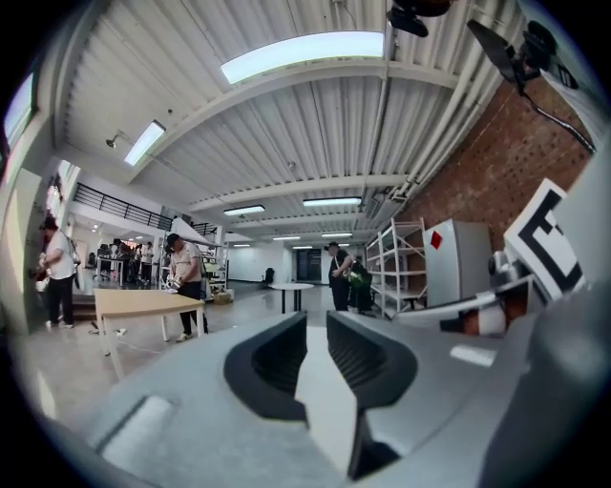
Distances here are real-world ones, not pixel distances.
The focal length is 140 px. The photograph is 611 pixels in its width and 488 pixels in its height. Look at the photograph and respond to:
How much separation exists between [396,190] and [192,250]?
346.9 centimetres

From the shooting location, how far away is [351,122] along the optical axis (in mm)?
1341

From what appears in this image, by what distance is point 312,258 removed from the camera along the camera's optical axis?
16.877 feet

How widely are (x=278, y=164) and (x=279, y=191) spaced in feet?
1.963

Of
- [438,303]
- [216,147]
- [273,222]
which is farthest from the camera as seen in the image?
[273,222]

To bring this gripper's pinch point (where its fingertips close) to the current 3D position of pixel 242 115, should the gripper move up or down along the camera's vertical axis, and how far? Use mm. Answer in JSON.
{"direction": "up", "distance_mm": 1462}

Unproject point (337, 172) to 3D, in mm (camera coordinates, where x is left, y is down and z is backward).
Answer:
(-477, -1206, -2329)

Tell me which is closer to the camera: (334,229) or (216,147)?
(216,147)

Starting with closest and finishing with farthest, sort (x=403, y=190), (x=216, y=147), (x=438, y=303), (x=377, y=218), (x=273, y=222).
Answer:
(x=438, y=303), (x=216, y=147), (x=403, y=190), (x=377, y=218), (x=273, y=222)

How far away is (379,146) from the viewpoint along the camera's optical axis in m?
1.674

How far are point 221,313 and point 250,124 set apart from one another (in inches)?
133.45

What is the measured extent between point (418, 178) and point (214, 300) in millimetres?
5045

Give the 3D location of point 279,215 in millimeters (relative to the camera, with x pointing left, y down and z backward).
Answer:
(931, -808, -4277)

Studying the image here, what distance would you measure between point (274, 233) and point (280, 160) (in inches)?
125.49

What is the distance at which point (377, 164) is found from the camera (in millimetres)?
2050

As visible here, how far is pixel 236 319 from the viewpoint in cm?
239.1

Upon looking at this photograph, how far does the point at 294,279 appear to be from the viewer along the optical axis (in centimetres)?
515.1

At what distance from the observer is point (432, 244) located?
3.823ft

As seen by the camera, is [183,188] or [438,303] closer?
[438,303]

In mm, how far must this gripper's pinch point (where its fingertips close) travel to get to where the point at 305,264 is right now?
5122

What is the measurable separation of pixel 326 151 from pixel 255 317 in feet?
10.564

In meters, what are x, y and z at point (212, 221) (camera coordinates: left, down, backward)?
(3.082, -0.659, -4.025)

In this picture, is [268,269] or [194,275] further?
[268,269]

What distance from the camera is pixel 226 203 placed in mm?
2942

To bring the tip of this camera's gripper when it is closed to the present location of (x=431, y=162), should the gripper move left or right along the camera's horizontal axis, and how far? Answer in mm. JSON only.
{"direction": "right", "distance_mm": 1557}

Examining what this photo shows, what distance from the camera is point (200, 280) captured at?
5.335ft

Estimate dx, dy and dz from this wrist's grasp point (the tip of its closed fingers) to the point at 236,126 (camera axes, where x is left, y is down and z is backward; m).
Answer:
(0.883, -1.438, -1.214)
